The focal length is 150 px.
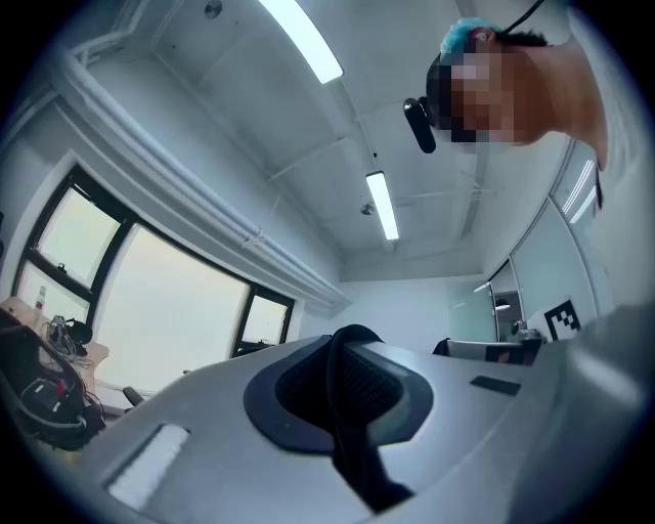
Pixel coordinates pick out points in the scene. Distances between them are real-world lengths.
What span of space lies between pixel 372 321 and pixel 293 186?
113.01 inches

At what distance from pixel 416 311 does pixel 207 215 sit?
3366 mm

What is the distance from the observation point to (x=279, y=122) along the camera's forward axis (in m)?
1.42

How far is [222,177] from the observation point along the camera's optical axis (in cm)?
138.3

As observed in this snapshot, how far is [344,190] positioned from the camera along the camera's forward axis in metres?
2.33

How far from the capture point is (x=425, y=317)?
2470 mm

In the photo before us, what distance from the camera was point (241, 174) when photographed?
5.226ft

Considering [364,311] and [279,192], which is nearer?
[279,192]

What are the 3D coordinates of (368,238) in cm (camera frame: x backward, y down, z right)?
(-334.3, -50.2, 87.0)

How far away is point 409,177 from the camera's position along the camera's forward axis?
1.97 m

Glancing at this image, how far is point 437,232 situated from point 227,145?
12.839 ft

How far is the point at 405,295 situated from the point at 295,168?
2.98 meters

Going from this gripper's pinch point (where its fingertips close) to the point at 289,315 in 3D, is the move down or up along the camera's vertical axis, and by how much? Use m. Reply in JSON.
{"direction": "down", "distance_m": 0.930}

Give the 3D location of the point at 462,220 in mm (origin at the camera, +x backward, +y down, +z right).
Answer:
(-2306, -763, 2456)

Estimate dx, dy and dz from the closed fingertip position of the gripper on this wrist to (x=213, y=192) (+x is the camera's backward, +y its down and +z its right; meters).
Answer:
(-0.859, -0.583, -0.903)

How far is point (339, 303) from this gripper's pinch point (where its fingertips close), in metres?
3.47

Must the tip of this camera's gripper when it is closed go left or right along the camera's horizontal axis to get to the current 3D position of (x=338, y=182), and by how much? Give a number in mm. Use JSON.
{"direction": "right", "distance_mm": 122}

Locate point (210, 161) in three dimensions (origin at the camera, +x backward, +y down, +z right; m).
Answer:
(-1.231, -1.073, -1.271)

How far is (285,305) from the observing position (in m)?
2.62

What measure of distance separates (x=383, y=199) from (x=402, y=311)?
83.75 inches

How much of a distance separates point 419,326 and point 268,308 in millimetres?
2633

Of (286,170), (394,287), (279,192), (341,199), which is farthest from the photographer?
(394,287)

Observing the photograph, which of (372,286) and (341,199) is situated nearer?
(341,199)

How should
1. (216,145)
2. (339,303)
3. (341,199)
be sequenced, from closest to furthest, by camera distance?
1. (216,145)
2. (341,199)
3. (339,303)

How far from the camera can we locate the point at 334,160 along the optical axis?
6.147ft

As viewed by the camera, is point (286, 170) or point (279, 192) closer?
point (286, 170)

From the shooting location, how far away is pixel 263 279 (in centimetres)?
199.2
